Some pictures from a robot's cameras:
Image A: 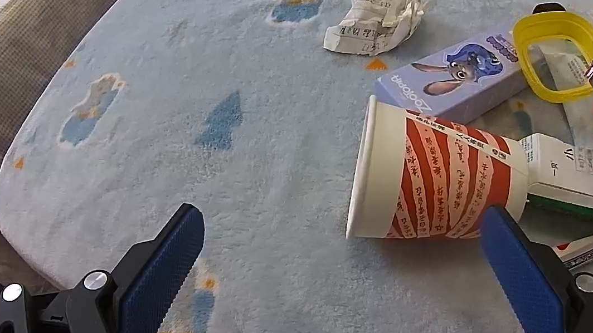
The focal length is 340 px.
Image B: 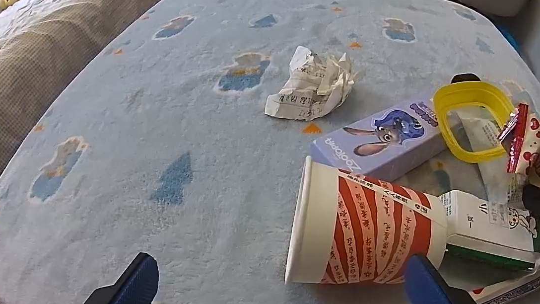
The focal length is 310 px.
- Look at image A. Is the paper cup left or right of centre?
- right
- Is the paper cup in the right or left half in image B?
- right
